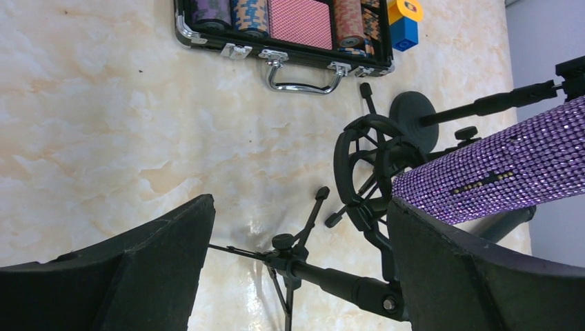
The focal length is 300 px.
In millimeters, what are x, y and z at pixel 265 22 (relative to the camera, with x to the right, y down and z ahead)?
(-34, -154, 319)

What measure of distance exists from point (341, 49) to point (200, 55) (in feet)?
0.588

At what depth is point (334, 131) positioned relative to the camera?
16.16 inches

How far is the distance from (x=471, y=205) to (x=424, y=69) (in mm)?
456

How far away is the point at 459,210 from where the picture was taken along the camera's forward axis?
150 millimetres

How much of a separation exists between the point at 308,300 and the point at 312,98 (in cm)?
25.5

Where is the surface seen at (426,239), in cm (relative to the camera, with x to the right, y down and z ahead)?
(4.4, 2.5, 10.0)

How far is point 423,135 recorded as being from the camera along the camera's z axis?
0.482m

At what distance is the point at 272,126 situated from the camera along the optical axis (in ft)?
1.184

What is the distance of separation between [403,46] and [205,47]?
1.097ft

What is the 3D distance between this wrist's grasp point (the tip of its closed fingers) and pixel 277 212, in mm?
208

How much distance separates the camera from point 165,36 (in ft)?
1.004

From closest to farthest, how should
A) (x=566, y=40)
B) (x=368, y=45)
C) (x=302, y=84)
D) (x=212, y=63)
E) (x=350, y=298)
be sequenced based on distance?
(x=350, y=298) < (x=212, y=63) < (x=302, y=84) < (x=368, y=45) < (x=566, y=40)

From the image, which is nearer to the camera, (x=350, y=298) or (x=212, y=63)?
(x=350, y=298)

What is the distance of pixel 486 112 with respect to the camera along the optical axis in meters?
0.392

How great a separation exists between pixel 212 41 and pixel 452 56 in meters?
0.499

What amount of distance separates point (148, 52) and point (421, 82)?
0.436 meters

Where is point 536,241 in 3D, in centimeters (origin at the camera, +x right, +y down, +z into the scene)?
(58.9, 18.8, 72.6)

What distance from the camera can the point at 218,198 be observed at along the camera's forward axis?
31.8 cm

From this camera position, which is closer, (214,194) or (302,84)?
(214,194)

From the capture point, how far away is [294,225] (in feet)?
1.191

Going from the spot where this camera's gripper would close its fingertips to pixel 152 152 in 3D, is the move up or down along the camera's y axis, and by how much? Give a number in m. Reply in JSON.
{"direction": "up", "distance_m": 0.032}

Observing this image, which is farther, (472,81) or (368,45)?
(472,81)

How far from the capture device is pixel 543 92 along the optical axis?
33.8 cm

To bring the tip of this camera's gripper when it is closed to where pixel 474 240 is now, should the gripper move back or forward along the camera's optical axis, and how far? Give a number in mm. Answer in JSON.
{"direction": "back", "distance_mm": 59}

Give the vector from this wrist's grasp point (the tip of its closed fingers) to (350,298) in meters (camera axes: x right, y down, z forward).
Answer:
(0.036, 0.071, 0.052)

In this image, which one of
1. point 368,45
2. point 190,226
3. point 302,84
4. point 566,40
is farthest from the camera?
point 566,40
